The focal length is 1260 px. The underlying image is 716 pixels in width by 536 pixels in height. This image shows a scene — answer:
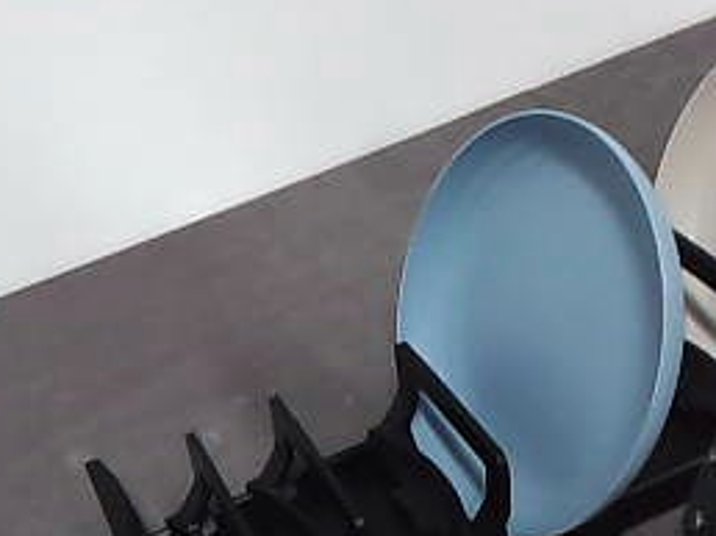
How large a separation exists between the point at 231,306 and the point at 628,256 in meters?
0.33

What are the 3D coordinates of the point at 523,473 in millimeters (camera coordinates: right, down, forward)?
(79, 98, 604)

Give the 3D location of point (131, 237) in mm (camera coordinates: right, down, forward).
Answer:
(-162, -22, 901)

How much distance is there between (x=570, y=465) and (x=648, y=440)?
0.189 ft

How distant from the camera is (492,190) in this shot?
0.64 m

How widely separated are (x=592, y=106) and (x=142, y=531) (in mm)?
490

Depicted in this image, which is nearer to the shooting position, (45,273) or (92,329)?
(92,329)

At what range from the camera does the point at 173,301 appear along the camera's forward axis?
0.83 meters

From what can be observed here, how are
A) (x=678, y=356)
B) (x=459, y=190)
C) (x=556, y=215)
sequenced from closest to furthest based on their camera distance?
1. (x=678, y=356)
2. (x=556, y=215)
3. (x=459, y=190)

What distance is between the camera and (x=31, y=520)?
686 mm

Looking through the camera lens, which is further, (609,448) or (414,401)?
(414,401)

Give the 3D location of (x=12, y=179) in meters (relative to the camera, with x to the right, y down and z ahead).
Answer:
(-0.232, -0.060, 0.841)

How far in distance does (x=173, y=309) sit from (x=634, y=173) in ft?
1.25

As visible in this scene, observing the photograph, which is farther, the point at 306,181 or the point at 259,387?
the point at 306,181

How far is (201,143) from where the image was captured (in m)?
0.89

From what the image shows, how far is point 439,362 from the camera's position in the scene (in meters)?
0.66

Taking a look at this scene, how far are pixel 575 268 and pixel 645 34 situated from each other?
461 millimetres

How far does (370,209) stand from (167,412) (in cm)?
22.5

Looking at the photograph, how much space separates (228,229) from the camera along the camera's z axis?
896mm

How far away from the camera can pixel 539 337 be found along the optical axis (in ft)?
2.01

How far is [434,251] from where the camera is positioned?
66.3 centimetres

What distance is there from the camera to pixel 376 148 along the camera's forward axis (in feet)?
3.12

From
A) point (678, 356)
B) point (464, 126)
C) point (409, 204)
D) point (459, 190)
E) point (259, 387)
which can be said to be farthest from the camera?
point (464, 126)
